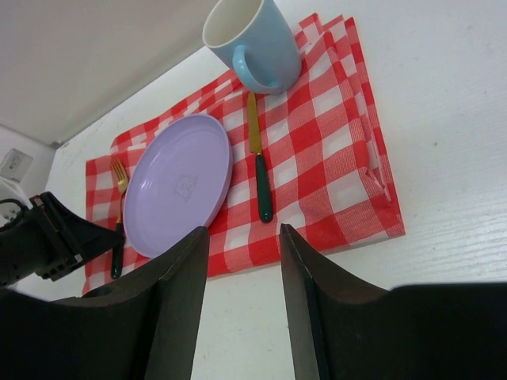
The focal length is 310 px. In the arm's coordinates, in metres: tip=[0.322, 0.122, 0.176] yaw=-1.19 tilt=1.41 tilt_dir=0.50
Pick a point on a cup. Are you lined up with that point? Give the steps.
Cup: at (253, 43)
Where the gripper would land, going straight down: (356, 286)
Gap right in the picture ≈ -0.031 m
Gap up in the picture ≈ 0.219 m
Picture right, in the arm's axes = (cos(yaw), sin(yaw)) = (cos(-1.19), sin(-1.19)) = (0.372, -0.928)
Picture up, in the arm's axes = (-sin(yaw), cos(yaw)) = (0.928, 0.372)
Move = gap right × picture right + gap up × picture up = -0.031 × (0.372, -0.928) + 0.219 × (0.928, 0.372) = (0.192, 0.110) m
New position = tip + move = (0.322, 0.122) + (0.192, 0.110) = (0.514, 0.232) m
Distance to move = √(0.192² + 0.110²) = 0.221 m
Lined up (within 0.02 m)? 0.221 ≥ 0.02, so no
